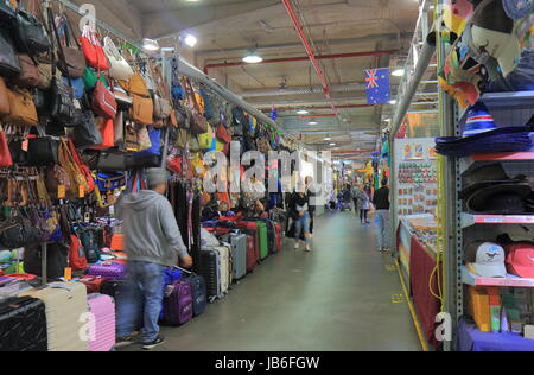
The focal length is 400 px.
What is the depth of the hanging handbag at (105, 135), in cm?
351.6
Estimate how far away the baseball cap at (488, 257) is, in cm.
220.9
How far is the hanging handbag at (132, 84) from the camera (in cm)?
381.4
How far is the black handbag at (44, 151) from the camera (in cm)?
290.8
